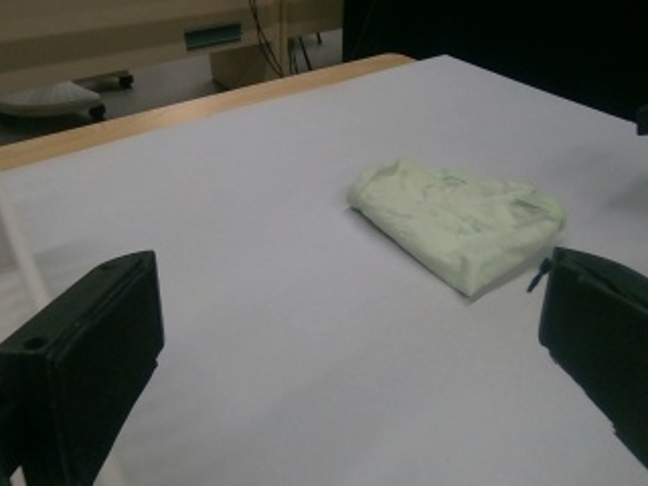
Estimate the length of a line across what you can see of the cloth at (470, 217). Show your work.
Physical size ~ 12.8 cm
Edges: (397, 161), (525, 260)
Apparent size = sqrt((525 - 397)**2 + (260 - 161)**2) = 162 px
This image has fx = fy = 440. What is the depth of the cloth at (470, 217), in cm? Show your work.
Depth = focal length * physical size / apparent size = 440 * 12.8 / 162 = 34.8 cm
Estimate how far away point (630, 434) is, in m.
0.07
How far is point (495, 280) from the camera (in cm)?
29.9
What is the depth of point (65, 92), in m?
1.71
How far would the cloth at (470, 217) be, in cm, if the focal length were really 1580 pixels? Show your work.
Depth = focal length * physical size / apparent size = 1580 * 12.8 / 162 = 124.8 cm
